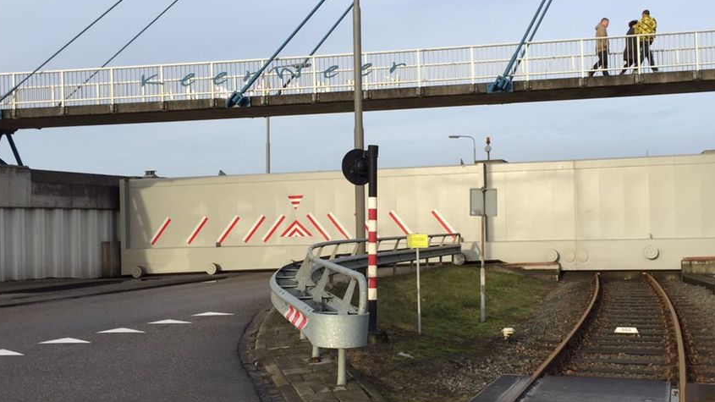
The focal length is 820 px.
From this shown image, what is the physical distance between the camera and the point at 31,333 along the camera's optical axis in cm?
1269

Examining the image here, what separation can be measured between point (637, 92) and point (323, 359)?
14.6m

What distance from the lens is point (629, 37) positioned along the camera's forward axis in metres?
20.1

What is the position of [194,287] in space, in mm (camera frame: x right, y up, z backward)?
(-4474, -2367, -22743)

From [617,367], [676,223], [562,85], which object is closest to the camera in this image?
[617,367]

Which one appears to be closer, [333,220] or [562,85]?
[562,85]

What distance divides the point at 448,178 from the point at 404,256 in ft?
20.4

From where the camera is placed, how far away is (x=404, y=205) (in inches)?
1080

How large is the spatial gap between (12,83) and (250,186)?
8.21 meters

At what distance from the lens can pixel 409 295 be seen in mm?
17742

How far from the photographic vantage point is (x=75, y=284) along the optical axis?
2528 centimetres

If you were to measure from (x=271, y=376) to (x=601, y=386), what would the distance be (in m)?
3.63

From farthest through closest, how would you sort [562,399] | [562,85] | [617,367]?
[562,85], [617,367], [562,399]

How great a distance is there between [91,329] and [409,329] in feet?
16.7

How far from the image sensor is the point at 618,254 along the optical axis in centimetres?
2498

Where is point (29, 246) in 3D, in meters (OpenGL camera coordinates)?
(-10.60, -1.47, -27.05)

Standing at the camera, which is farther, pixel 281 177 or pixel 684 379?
pixel 281 177

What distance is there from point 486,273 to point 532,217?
3.77 m

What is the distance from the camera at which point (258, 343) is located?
443 inches

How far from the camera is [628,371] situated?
989 cm

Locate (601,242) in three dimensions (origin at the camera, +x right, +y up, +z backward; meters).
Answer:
(7.59, -1.30, -25.11)

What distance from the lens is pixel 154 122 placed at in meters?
25.7

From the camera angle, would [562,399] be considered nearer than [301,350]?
Yes
